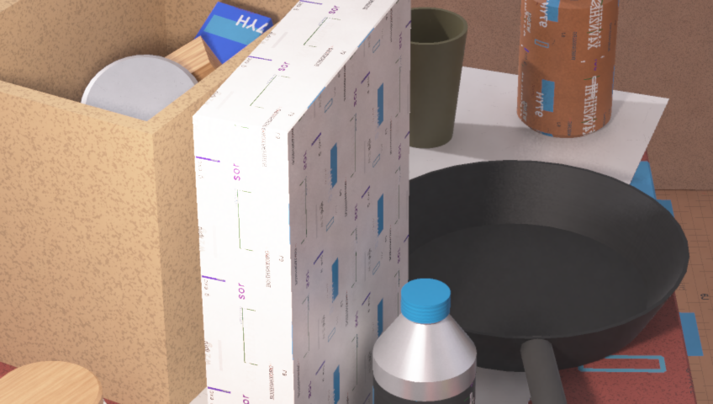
Looking at this photo, what's the depth of the bottle seen at (424, 352)? Measure in feet. Tell me briefly.
=> The estimated depth of the bottle seen at (424, 352) from the camera is 4.0 ft.
please estimate depth for the surface at (392, 390)
Measure in feet. Tell me briefly.
=> The surface at (392, 390) lies at roughly 4.1 ft from the camera.
Judging from the image, how far is the bottle seen at (424, 352) from the surface at (392, 390)? Measure in feet. Tell me briefly.
=> The straight-line distance between the bottle seen at (424, 352) and the surface at (392, 390) is 0.1 ft.
